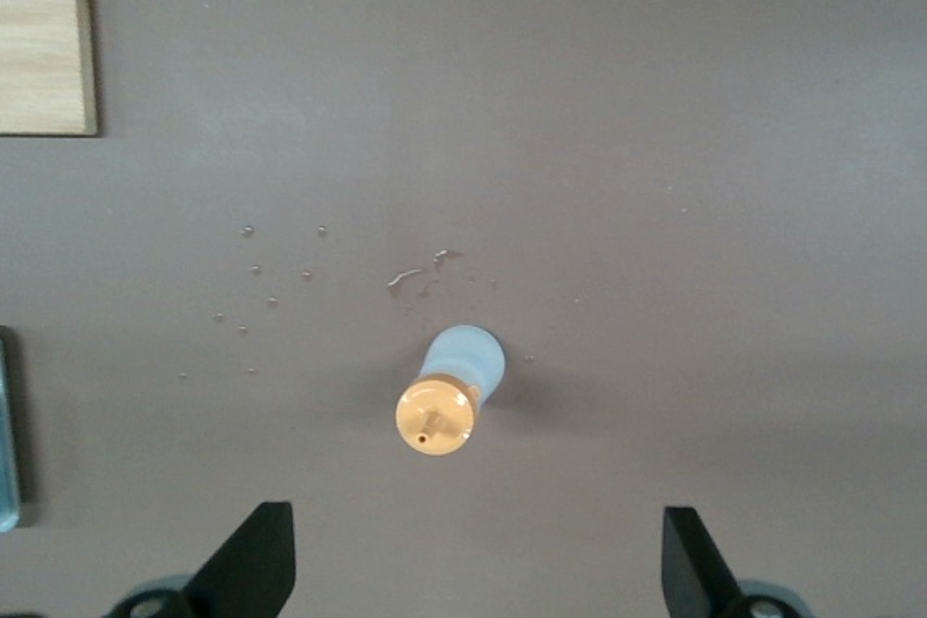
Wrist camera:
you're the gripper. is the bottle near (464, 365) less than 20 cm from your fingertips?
No.

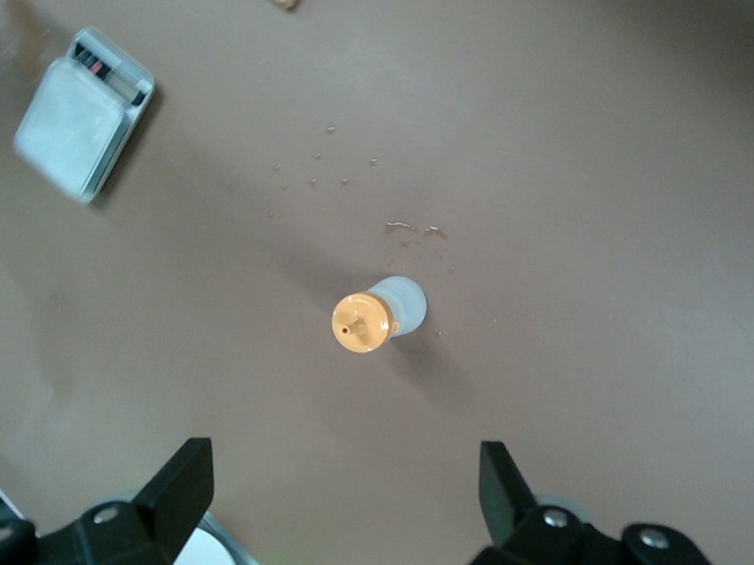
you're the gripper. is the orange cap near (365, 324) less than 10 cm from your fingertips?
No.

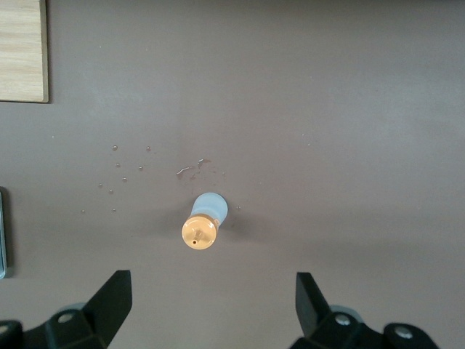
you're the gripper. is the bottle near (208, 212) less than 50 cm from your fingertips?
Yes.

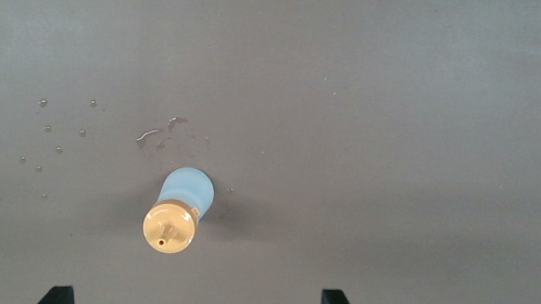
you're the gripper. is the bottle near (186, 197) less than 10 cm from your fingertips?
No.

